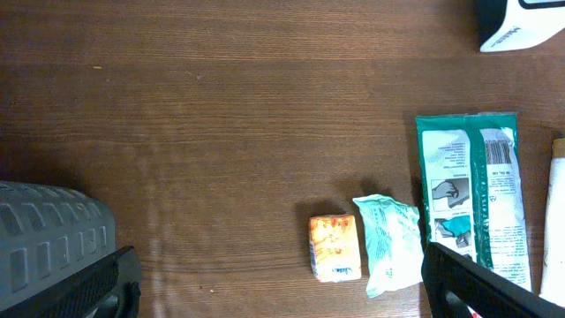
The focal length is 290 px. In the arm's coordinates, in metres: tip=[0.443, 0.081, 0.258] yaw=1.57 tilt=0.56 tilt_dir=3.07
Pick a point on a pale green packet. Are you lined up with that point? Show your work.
Pale green packet: pixel (393, 238)
Where the gripper would land: (272, 207)
Gap right in the picture ~ 0.134 m
Gap up in the picture ~ -0.031 m
Picture right, in the arm's axes = (cos(yaw), sin(yaw)) = (cos(1.57), sin(1.57)) = (0.001, 1.000)
Picture up, in the arm's axes = (-sin(yaw), cos(yaw)) = (-1.000, 0.001)
Move = gap right * picture right + gap up * picture up = 0.134 * (0.001, 1.000) + (-0.031) * (-1.000, 0.001) = (0.031, 0.134) m
Target = tip + move = (0.443, 0.081) + (0.031, 0.134) = (0.474, 0.215) m
Distance to move = sqrt(0.031**2 + 0.134**2) = 0.138 m
Lined up (within 0.02 m)? 0.138 >= 0.02, so no
